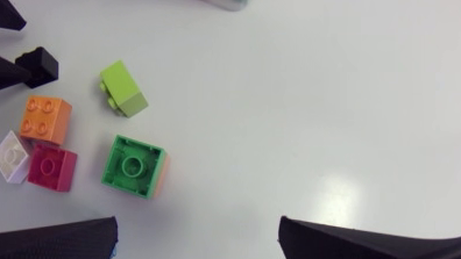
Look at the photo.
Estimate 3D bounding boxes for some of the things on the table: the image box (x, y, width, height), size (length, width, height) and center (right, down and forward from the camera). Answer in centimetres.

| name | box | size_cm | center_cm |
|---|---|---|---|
| orange toy block | [20, 96, 52, 49] | [3.4, 3.2, 4.2] | [-13.4, -0.7, 16.9] |
| green toy block | [101, 136, 67, 63] | [3.9, 3.3, 4.2] | [-6.0, 2.6, 16.8] |
| green toy block | [100, 60, 48, 57] | [3.3, 2.3, 3.1] | [-7.9, -2.8, 18.6] |

